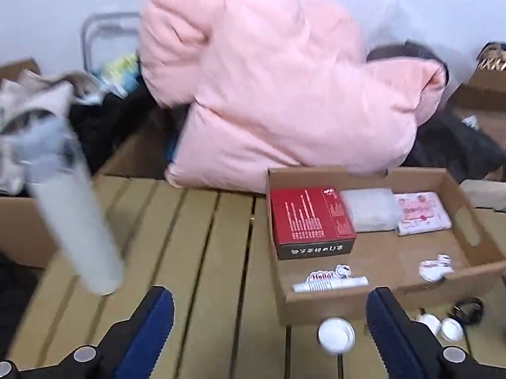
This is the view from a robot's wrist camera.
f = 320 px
<question>Would swinging the camera right bring the white bottle at column 81, row 215 closer to the middle of the image?
A) yes
B) no</question>
<answer>B)</answer>
<question>If the image were rotated a full 360 degrees, which side would the white bottle at column 81, row 215 be on, right or left?
A) right
B) left</question>
<answer>B)</answer>
